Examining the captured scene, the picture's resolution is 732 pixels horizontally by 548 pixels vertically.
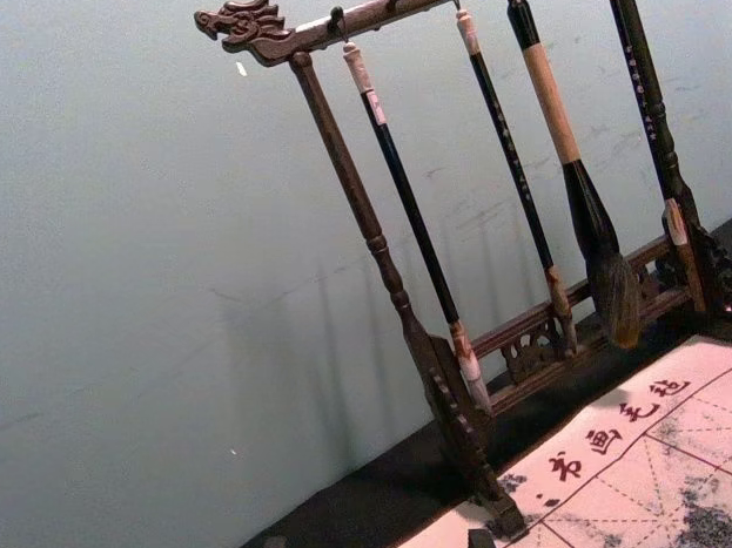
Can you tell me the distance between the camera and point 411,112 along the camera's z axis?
1.310 ft

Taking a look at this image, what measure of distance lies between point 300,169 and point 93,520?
0.319 meters

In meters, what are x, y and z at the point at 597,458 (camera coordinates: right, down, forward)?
(0.121, 0.096, 0.240)

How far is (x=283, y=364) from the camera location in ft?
1.283

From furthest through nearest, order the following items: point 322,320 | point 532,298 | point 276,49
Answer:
point 532,298, point 322,320, point 276,49

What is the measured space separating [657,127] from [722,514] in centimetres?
21.8

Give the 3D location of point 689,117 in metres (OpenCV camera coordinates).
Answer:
(0.351, -0.170, 0.494)

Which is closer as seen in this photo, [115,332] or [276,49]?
[276,49]

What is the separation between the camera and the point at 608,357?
31.2 centimetres

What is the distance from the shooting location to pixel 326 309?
0.397 meters

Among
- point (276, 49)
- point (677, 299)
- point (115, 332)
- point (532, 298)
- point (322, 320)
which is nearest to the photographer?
point (276, 49)

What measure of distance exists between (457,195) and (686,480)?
0.277m

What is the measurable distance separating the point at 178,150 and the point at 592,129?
1.275 feet

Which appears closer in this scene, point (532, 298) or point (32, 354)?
point (32, 354)

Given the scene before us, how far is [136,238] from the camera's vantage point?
344 millimetres

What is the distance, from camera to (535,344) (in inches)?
11.73

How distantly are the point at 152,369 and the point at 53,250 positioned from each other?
112mm

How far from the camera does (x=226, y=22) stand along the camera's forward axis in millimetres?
235

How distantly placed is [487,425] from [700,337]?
15.4 cm

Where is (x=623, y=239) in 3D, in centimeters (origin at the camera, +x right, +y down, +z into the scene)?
(26.9, -3.6, 47.9)

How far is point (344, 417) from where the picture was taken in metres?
0.408

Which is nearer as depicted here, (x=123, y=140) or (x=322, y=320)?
(x=123, y=140)

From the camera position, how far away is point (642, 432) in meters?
0.241
